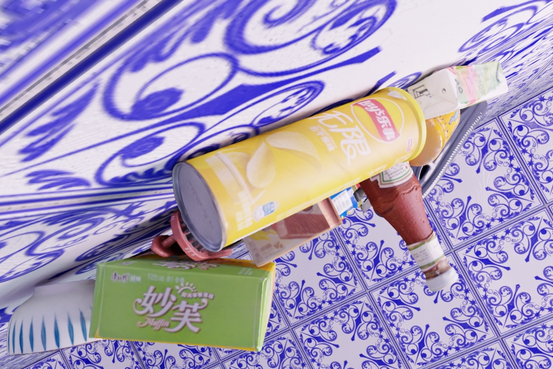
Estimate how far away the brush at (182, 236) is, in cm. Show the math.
Opposite edges: (172, 213), (231, 254)
True span across the view ~ 8.0 cm
Apparent span = sqrt((231 - 172)**2 + (254 - 213)**2) = 72 px
Focal length ~ 500 px
Distance from the camera = focal length * true span / apparent span = 500 * 8.0 / 72 = 55.6 cm
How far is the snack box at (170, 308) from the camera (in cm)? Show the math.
Opposite edges: (93, 291), (271, 305)
True span across the view ~ 19.5 cm
Apparent span = sqrt((271 - 93)**2 + (305 - 291)**2) = 179 px
Distance from the camera = focal length * true span / apparent span = 500 * 19.5 / 179 = 54.5 cm
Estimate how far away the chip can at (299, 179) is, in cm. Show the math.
Opposite edges: (180, 213), (425, 123)
True span across the view ~ 21.3 cm
Apparent span = sqrt((425 - 180)**2 + (213 - 123)**2) = 261 px
Distance from the camera = focal length * true span / apparent span = 500 * 21.3 / 261 = 40.8 cm
